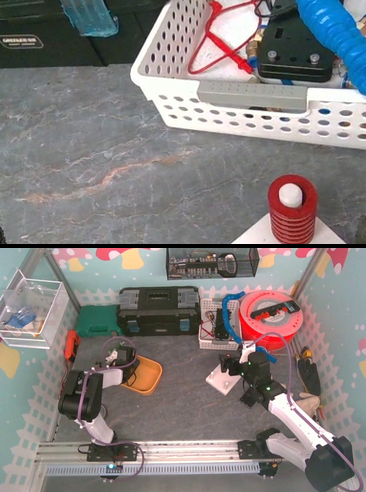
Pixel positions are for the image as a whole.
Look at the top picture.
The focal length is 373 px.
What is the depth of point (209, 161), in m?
0.333
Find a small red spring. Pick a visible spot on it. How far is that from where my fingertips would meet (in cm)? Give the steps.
Where the fingertips would meet: pixel (170, 236), depth ≈ 9.6 cm
Small red spring: pixel (291, 213), depth ≈ 22.2 cm
Ahead = object depth − fingertip depth = 22.2 − 9.6 = 12.6 cm
Right of the fingertips ≈ 7.4 cm
Down from the fingertips ≈ 3.0 cm
Straight-line distance = √(ahead² + right² + down²) = √(12.6² + 7.4² + 3.0²) = 14.9 cm
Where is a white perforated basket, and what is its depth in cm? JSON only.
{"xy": [188, 62], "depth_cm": 40.7}
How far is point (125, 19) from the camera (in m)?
0.370
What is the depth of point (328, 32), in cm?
25.1
